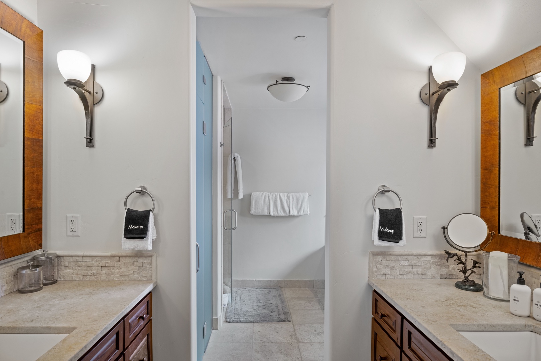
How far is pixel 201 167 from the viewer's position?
242 centimetres

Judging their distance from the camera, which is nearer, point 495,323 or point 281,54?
point 495,323

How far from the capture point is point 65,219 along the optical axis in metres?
1.66

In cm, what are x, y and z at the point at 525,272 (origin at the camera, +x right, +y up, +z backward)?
(113, -41, -144)

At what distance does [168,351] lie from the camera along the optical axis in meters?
1.65

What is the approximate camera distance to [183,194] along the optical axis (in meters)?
1.64

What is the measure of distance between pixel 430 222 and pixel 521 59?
866mm

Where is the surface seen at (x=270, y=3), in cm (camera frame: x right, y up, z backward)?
(0, 89, -163)

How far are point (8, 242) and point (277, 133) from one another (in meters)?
3.18

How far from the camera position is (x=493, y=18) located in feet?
4.82

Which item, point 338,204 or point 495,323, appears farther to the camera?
point 338,204

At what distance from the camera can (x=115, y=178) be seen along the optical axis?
5.44ft

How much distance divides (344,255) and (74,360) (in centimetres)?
121

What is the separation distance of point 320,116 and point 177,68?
2.84m

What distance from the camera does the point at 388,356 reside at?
4.88ft

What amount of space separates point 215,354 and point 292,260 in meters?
1.84

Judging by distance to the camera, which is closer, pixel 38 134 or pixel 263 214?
pixel 38 134

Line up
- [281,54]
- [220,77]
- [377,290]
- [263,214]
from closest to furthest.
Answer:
[377,290]
[281,54]
[220,77]
[263,214]

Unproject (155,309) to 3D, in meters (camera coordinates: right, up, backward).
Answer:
(-0.58, -0.66, -1.65)

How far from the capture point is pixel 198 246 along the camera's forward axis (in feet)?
7.52

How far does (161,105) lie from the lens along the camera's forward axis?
1.65 metres

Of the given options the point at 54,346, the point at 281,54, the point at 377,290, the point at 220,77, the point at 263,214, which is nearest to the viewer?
the point at 54,346

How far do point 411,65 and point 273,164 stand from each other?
2.64 metres
